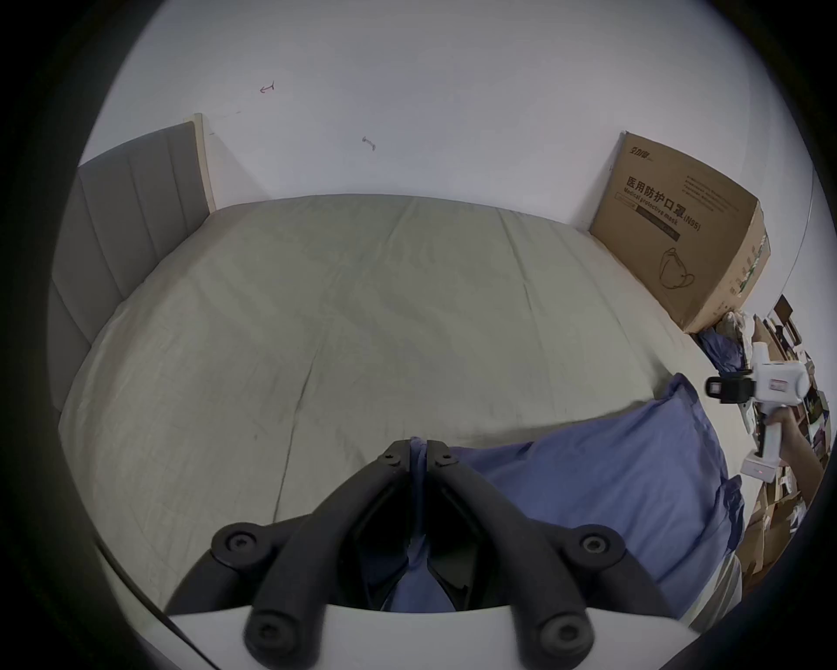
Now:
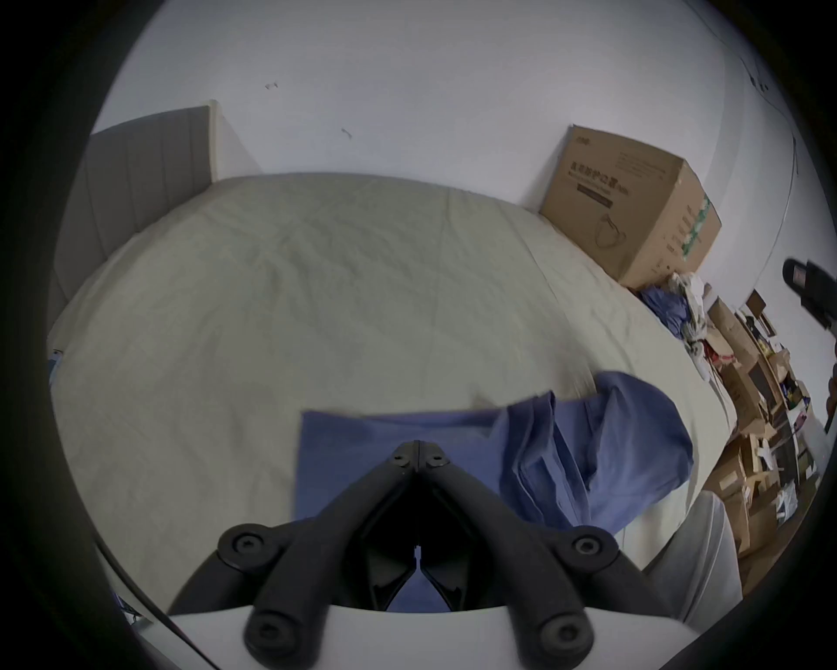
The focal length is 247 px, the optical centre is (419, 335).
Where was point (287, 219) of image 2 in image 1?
[313, 306]
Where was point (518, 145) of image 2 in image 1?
[570, 156]
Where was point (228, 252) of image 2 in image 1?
[236, 392]
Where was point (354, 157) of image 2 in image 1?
[380, 174]
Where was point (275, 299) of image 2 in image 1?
hidden
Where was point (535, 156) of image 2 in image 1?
[588, 168]
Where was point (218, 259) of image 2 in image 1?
[225, 410]
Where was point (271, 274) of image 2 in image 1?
[323, 463]
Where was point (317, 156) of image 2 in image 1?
[334, 174]
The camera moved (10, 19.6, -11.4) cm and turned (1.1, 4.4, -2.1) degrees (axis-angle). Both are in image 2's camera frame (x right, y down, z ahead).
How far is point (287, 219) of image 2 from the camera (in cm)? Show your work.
In image 1: (313, 306)
Lens distortion: too large to triangulate
Depth by eye: about 42.1 cm
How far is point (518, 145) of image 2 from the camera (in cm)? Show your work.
In image 1: (570, 156)
Lens distortion: too large to triangulate
Depth by eye: about 80.3 cm
